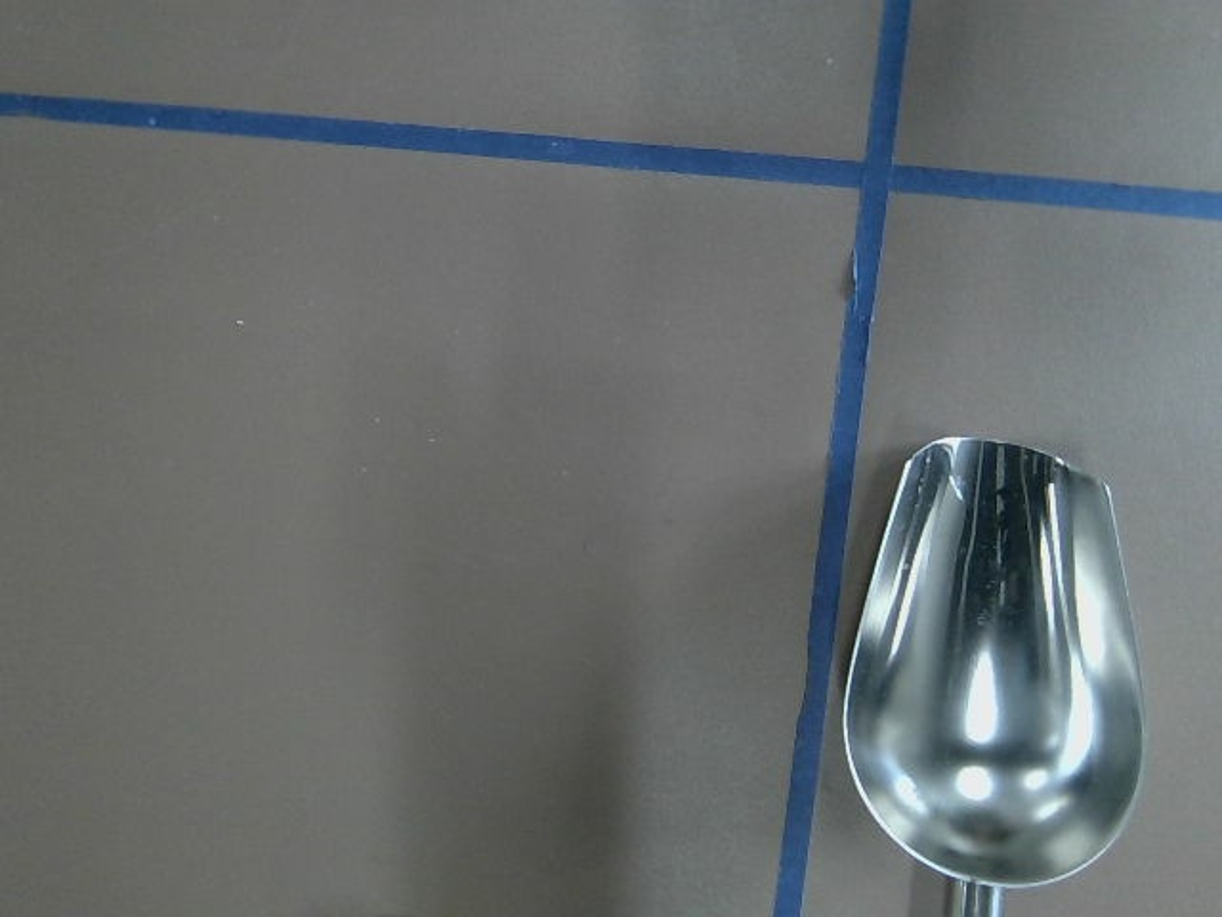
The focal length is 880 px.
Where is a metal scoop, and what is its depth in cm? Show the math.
Position in the image: (995, 736)
Edges: (850, 677), (1138, 677)
Span in the image = 1138 - 850 = 288 px
Real span ≈ 9.8 cm
Depth = focal length · real span / span in the image = 880 · 9.8 / 288 = 29.9 cm
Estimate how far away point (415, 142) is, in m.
0.34
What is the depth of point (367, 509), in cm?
34.8
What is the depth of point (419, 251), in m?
0.34
